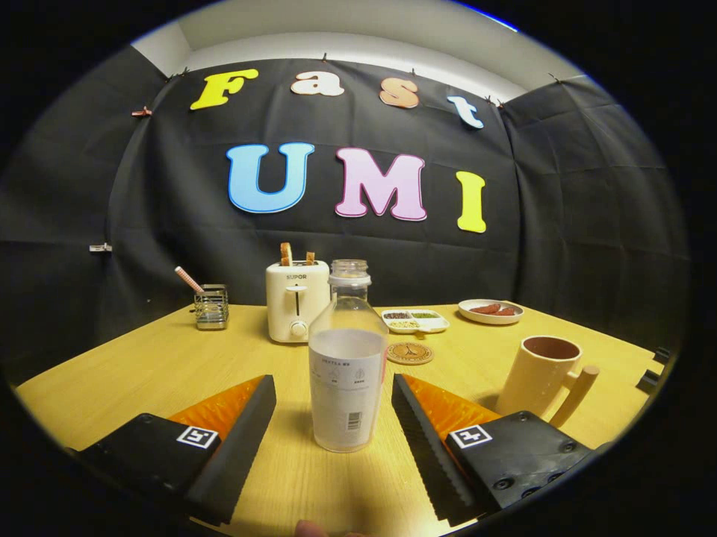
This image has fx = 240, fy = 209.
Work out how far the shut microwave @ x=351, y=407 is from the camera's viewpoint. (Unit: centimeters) Not found
Locate the table with one point. x=154, y=365
Give me the depth of point x=178, y=271. (Unit: centimeters) 37.8
The bottle: more than 27 centimeters from the lens or not? (Y/N) N
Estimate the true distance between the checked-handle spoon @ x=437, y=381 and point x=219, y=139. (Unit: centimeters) Not visible
At which pixel can you see the toaster, and how far away, in centimeters? x=296, y=300, 41.4 centimeters
